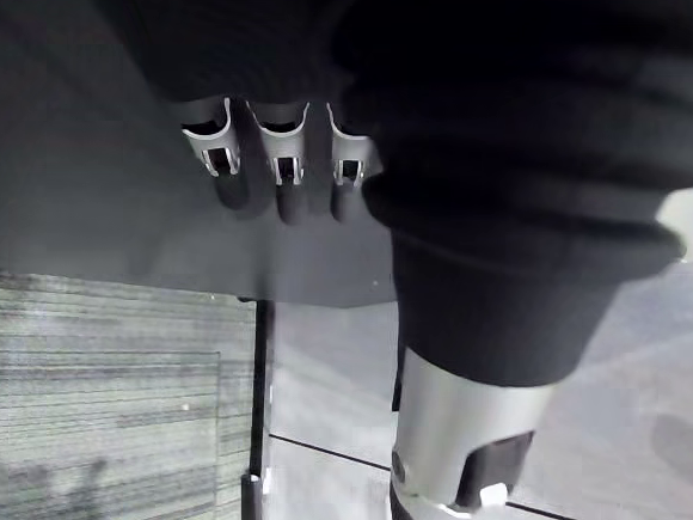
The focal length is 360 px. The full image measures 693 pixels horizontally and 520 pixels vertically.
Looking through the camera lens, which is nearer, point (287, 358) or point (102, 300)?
point (102, 300)

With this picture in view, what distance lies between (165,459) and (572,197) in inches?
26.20

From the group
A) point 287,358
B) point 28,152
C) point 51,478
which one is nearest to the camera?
point 28,152

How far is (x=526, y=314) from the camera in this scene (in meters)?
0.07

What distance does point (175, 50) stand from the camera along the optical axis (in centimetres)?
6.6

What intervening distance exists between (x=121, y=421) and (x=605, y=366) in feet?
2.00

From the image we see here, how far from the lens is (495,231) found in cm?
5.9

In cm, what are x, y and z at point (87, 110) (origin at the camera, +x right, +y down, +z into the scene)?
(-8.0, -4.6, 11.7)

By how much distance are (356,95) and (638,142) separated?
0.150 ft

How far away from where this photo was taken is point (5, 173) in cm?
15.1

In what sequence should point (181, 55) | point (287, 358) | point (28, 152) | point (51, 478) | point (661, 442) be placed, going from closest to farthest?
point (181, 55)
point (28, 152)
point (661, 442)
point (51, 478)
point (287, 358)

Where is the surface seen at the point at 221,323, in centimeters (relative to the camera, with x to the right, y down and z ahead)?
(-22.1, 11.3, 65.1)

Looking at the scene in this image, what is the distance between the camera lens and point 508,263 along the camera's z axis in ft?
0.20

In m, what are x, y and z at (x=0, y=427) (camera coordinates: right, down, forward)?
(-0.419, 0.203, 0.450)

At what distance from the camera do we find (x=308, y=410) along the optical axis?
0.64 meters

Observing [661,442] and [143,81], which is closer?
[143,81]

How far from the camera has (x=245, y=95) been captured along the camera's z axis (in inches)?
3.06

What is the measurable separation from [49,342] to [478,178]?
0.61 m

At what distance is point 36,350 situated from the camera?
0.49m

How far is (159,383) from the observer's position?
22.51 inches

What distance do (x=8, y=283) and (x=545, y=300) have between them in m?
0.63

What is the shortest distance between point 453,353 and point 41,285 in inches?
23.85

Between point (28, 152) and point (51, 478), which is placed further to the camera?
point (51, 478)
